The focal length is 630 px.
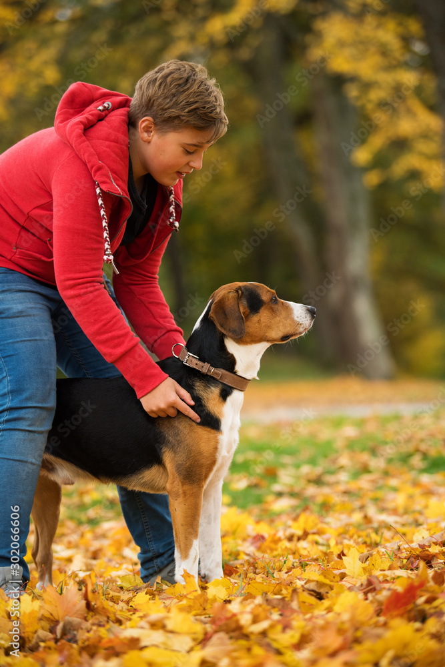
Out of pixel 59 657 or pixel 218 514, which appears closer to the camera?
pixel 59 657

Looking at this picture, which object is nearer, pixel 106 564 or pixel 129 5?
pixel 106 564

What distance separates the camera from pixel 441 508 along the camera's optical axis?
4363 millimetres

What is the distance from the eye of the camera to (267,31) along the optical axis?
2022 centimetres

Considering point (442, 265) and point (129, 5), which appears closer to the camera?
point (129, 5)

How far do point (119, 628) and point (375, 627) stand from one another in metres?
0.95

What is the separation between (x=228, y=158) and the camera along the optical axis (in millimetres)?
26609

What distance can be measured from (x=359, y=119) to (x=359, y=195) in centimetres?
378

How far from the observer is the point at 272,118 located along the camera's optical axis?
21297mm

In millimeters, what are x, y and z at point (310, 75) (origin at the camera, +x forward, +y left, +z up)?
(18797, -2631, 7705)

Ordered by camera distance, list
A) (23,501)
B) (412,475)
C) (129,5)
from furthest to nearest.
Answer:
1. (129,5)
2. (412,475)
3. (23,501)

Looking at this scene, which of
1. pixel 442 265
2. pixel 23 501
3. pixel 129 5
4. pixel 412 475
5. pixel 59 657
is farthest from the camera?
pixel 442 265

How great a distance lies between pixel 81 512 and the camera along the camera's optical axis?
6328 millimetres

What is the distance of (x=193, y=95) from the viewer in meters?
3.13

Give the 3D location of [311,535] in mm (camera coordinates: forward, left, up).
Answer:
(4195, -596, -1350)

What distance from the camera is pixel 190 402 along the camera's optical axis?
328cm

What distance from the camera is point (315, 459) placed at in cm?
774

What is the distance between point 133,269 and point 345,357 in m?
18.2

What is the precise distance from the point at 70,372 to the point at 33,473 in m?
0.87

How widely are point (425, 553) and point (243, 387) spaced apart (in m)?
1.24

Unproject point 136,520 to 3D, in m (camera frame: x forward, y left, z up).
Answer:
(3.78, 0.52, -1.12)

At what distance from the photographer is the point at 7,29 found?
46.2ft

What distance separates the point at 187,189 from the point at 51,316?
2335 cm
